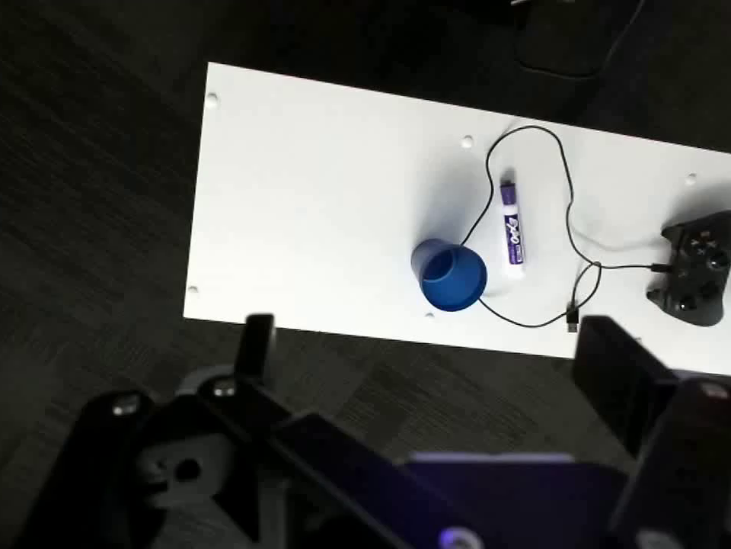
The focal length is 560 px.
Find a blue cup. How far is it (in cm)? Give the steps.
Pixel: (458, 288)
Edge pixels: (437, 308), (456, 245)
Size in pixels = √((456 − 437)² + (308 − 245)²) = 66 px
True size ≈ 7.5 cm
Depth = focal length × true size / size in pixels = 560 × 7.5 / 66 = 63.6 cm
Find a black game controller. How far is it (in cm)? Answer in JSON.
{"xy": [704, 268], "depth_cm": 69.5}
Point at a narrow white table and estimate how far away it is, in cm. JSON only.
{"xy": [304, 191], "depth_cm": 66.3}
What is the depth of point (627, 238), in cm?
71.4
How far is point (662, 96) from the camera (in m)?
1.303
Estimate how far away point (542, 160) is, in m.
0.678
